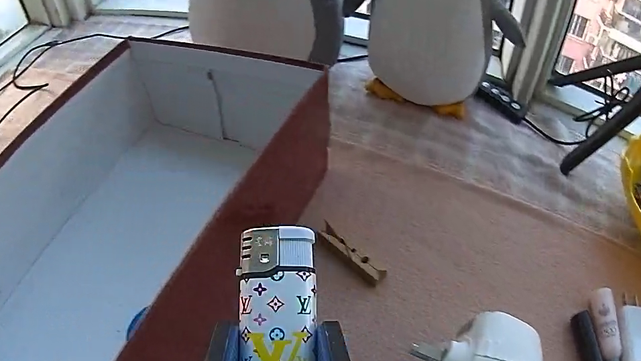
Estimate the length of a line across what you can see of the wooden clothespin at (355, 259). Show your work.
True span ~ 5.7 cm
Edge pixels: (320, 230), (381, 280)
Apparent span = sqrt((381 - 320)**2 + (280 - 230)**2) = 79 px
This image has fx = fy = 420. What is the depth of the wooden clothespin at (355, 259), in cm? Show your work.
Distance from the camera = focal length * true span / apparent span = 420 * 5.7 / 79 = 30.3 cm
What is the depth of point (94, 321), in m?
0.278
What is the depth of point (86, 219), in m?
0.334
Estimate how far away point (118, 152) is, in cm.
36.8
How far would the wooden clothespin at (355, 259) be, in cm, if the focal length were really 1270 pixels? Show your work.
Distance from the camera = focal length * true span / apparent span = 1270 * 5.7 / 79 = 91.6 cm
